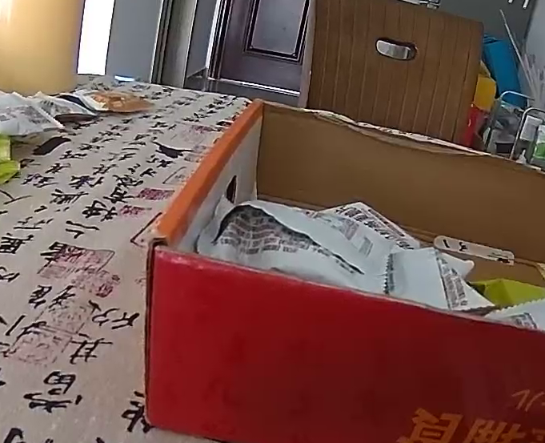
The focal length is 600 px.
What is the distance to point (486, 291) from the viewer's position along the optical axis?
306 mm

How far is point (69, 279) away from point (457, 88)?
1.122m

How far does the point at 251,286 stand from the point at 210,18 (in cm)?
457.8

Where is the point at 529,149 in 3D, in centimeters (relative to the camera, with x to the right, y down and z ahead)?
(89.3, -27.8, 196.8)

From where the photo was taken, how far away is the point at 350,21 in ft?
3.869

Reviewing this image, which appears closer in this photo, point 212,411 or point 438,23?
point 212,411

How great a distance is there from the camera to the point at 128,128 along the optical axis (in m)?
0.527

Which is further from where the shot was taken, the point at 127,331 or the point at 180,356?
the point at 127,331

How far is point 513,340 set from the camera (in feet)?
0.531

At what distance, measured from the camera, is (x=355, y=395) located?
17.8 centimetres

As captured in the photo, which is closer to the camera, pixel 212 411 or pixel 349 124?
pixel 212 411

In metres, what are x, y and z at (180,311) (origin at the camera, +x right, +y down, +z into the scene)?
(-0.027, 0.026, 0.173)

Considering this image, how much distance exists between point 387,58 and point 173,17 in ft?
9.310

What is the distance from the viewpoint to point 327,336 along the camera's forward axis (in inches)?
6.67

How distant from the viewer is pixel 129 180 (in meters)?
0.403

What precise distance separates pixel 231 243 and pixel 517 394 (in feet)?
0.378

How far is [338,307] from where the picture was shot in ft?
0.539

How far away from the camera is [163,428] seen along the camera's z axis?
195mm

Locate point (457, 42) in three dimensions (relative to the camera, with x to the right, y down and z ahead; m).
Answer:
(0.390, -0.401, 1.226)

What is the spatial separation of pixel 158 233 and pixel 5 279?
0.137m

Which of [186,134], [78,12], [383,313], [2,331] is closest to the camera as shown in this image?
[383,313]

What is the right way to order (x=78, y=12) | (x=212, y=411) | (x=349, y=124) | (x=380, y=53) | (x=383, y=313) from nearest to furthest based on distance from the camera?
(x=383, y=313) → (x=212, y=411) → (x=349, y=124) → (x=78, y=12) → (x=380, y=53)

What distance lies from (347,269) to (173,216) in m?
0.068
